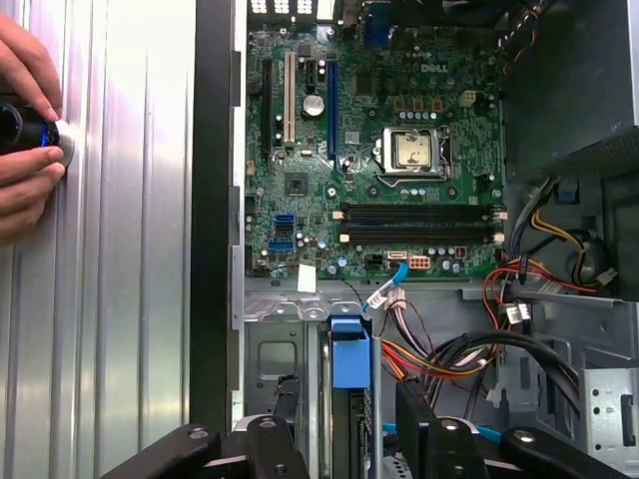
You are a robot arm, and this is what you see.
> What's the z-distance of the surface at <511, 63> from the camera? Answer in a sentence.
It's about 37.7cm away.
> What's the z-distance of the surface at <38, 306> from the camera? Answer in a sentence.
It's about 36.6cm away.
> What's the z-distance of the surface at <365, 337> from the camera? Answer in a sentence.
It's about 22.5cm away.
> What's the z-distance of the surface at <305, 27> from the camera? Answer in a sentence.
It's about 38.0cm away.
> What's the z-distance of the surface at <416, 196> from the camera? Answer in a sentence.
It's about 37.3cm away.
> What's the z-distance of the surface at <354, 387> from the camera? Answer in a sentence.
It's about 22.2cm away.
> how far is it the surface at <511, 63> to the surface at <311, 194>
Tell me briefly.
Approximately 23.2cm.
